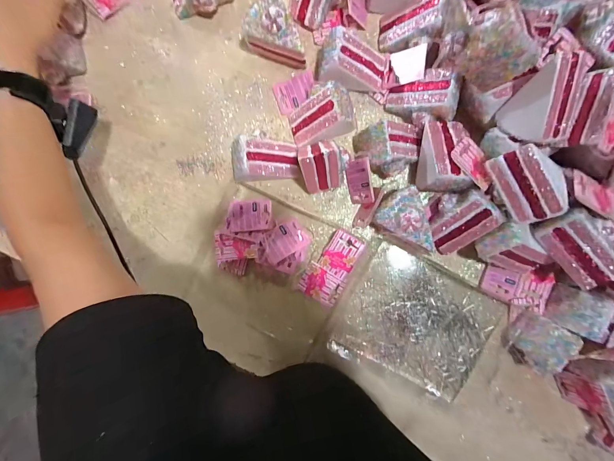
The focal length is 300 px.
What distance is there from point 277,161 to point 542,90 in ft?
1.005

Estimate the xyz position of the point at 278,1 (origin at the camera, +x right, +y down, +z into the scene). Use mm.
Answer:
(-36, -289, 381)

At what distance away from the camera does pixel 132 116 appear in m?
0.441

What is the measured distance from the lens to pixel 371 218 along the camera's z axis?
1.278 ft

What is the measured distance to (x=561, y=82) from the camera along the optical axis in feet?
1.001

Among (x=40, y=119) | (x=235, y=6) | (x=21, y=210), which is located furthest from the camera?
(x=235, y=6)

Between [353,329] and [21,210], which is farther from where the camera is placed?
[353,329]

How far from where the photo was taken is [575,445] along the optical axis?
1.355ft

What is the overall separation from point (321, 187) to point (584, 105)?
0.310m

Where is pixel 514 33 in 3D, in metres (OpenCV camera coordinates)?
(0.195, -0.186, 0.284)

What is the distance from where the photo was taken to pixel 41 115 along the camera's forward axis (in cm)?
32.0

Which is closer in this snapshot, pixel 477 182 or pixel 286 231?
pixel 477 182

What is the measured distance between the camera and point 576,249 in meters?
0.342

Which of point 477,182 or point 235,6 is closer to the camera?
point 477,182

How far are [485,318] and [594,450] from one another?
0.736 feet

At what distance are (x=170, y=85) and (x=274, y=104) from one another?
0.155 meters

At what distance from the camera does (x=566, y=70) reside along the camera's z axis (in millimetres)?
303

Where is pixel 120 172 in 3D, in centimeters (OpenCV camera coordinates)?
(-27.5, -8.5, 44.3)

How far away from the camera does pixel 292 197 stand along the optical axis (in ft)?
1.421

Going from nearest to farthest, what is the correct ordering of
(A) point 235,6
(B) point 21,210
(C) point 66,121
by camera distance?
(B) point 21,210 < (C) point 66,121 < (A) point 235,6

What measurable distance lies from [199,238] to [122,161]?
16.0 centimetres

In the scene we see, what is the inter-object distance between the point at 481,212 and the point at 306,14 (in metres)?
0.350

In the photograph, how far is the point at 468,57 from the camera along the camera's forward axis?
0.318 metres
